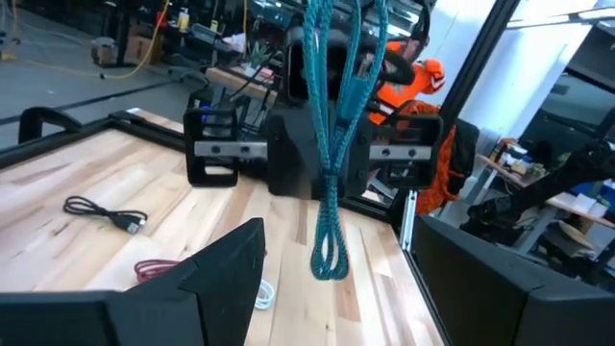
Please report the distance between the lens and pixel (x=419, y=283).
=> The depth is 61.5 cm.
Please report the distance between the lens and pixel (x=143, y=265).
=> The depth is 38.1 cm.
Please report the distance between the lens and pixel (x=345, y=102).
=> The depth is 13.4 cm.
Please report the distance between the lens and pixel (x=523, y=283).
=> The depth is 6.1 cm.
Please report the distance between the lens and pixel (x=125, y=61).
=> The depth is 419.0 cm.
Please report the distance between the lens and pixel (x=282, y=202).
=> The depth is 70.4 cm.
